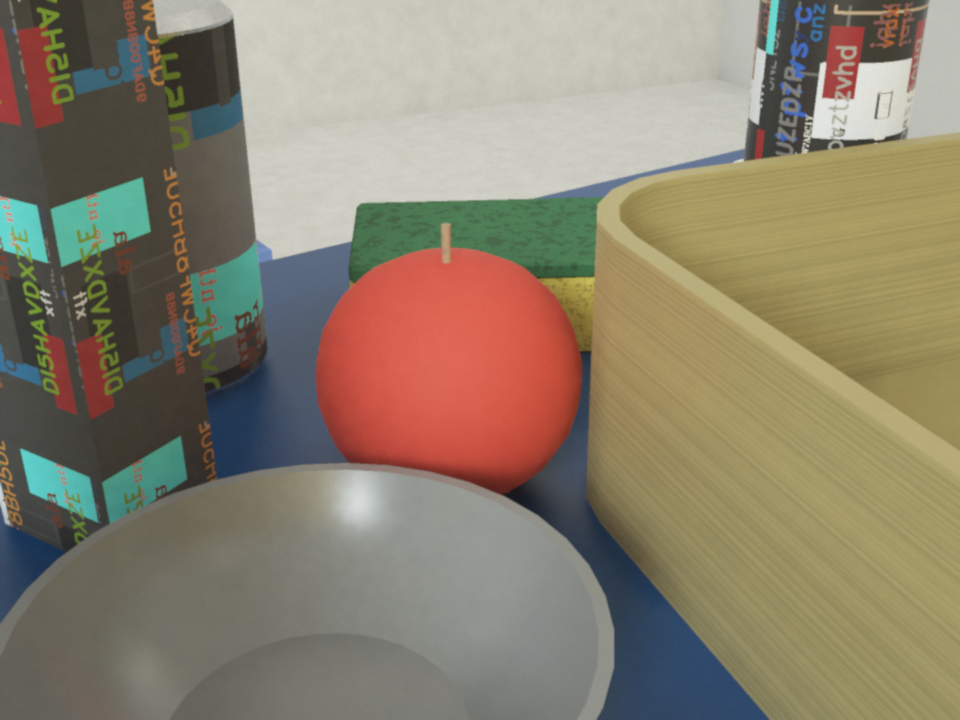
point-to-point distance the surface at x=88, y=257–the surface at x=113, y=406 - 3.8cm
depth diff the surface at x=312, y=387 - the surface at x=88, y=257 - 12.4cm
direct distance the surface at x=312, y=387–the surface at x=245, y=400 - 2.3cm
depth of the surface at x=113, y=406 - 26.9cm
the surface at x=911, y=131 depth (from camera) - 350.0cm
